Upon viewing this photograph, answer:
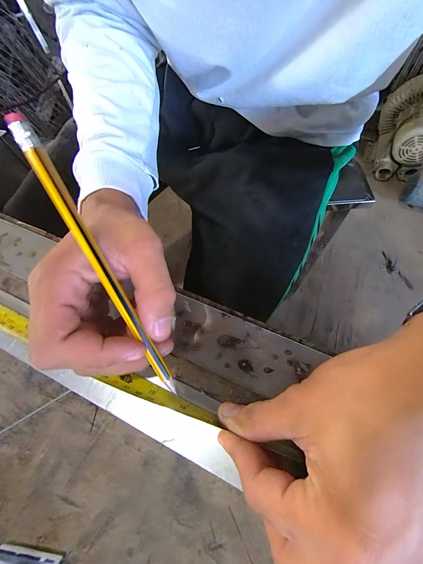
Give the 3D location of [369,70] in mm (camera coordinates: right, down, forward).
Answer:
(135, -181, 196)

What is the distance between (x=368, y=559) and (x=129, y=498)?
0.455 ft

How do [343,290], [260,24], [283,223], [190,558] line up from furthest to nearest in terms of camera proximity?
1. [343,290]
2. [283,223]
3. [260,24]
4. [190,558]

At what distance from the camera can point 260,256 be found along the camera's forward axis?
33.4 centimetres

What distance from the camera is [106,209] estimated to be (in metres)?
0.176

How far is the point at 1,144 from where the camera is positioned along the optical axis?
53.9cm

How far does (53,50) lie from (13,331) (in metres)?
1.807

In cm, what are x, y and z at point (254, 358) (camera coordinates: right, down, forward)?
(3.4, 5.9, 19.1)

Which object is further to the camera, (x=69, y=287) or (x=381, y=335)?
(x=381, y=335)

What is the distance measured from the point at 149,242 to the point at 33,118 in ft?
6.775

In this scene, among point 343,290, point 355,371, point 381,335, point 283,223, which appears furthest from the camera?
point 343,290

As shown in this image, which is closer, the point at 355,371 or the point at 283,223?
the point at 355,371

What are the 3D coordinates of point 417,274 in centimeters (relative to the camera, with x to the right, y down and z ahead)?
(86.5, -3.3, 99.5)

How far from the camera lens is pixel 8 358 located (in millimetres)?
209

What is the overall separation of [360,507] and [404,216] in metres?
1.353

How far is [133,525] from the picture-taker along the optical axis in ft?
0.523

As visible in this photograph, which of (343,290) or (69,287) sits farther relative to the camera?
(343,290)

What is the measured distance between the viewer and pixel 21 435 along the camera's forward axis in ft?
0.608

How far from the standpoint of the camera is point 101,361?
13.1 cm

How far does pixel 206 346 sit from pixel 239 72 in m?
0.270

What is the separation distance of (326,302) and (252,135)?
2.677 feet

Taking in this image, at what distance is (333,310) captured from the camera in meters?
0.968

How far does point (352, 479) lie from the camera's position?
0.095m
